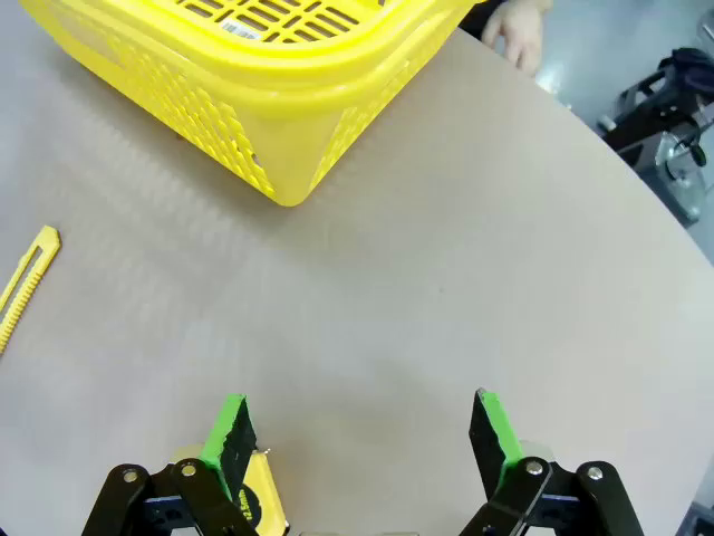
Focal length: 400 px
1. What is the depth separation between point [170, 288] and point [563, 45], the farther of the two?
131.6 cm.
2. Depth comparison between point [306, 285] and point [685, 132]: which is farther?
Point [685, 132].
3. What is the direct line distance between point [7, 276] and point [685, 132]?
182.3 cm.
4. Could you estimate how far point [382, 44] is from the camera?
7.4 cm.
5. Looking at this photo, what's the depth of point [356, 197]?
27.3 cm.
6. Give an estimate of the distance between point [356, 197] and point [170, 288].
13.9 cm.
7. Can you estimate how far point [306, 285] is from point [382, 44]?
19.4 cm.
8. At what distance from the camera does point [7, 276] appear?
22.7 cm.
